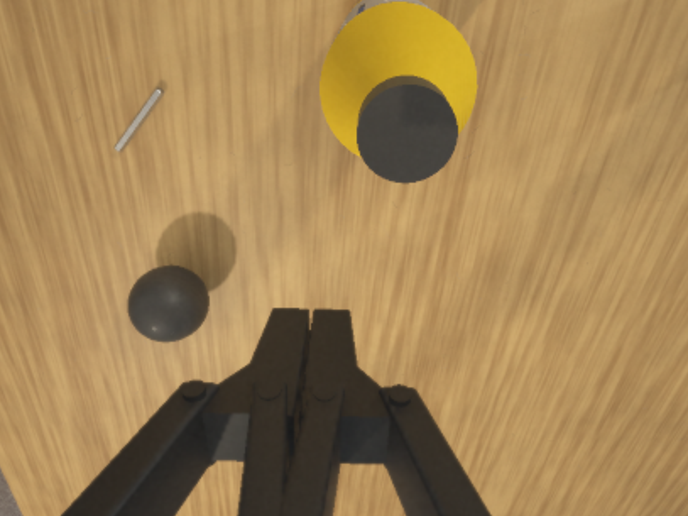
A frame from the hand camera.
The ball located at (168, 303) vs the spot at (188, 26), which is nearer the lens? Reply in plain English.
Between the ball located at (168, 303) and the spot at (188, 26), the one more in the foreground is the spot at (188, 26).
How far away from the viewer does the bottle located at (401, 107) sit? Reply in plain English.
Looking through the camera, the bottle located at (401, 107) is about 0.132 meters away.
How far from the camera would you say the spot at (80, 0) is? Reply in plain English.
The estimated depth of the spot at (80, 0) from the camera is 0.291 meters.
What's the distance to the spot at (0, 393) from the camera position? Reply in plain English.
Along the camera's viewing axis, the spot at (0, 393) is 0.494 meters out.
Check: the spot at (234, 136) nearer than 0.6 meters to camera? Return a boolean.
true
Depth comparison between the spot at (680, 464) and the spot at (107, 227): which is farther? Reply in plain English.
Of the spot at (680, 464) and the spot at (107, 227), the more remote from the camera is the spot at (680, 464).
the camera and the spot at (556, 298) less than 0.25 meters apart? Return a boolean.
false
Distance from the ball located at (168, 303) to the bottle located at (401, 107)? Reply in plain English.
The 3D distance between the bottle located at (401, 107) and the ball located at (168, 303) comes to 0.274 meters.
